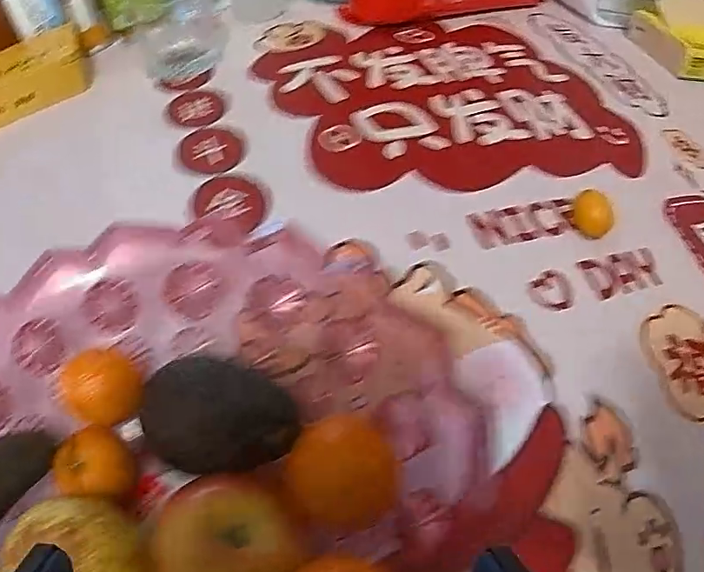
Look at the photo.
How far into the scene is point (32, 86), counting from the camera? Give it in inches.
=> approx. 17.2 in
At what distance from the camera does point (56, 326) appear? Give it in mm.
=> approx. 244 mm
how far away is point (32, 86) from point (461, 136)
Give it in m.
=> approx. 0.400 m
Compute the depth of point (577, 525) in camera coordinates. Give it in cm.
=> approx. 23.7 cm
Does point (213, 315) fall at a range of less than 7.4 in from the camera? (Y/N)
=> N
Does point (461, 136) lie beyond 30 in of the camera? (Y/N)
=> N
